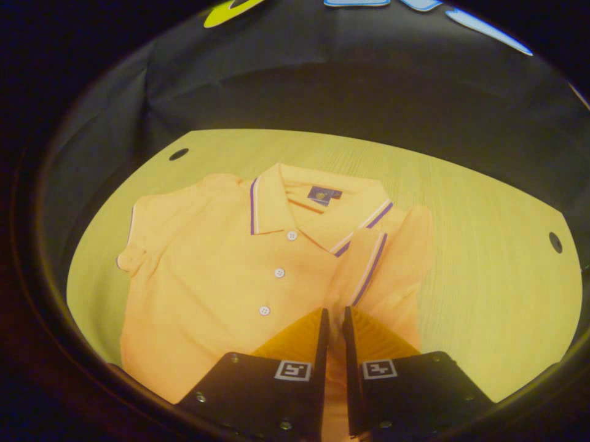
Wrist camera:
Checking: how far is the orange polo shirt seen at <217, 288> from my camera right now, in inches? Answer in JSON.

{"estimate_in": 6.5}

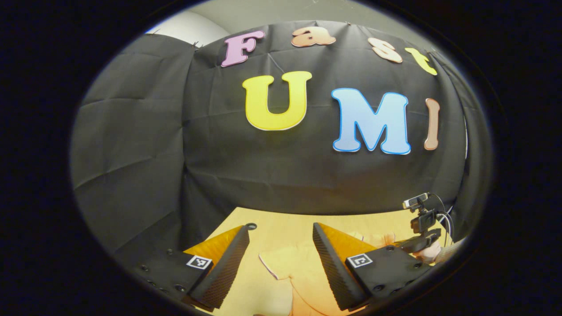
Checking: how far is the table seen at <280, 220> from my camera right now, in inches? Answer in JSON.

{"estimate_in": 25.1}

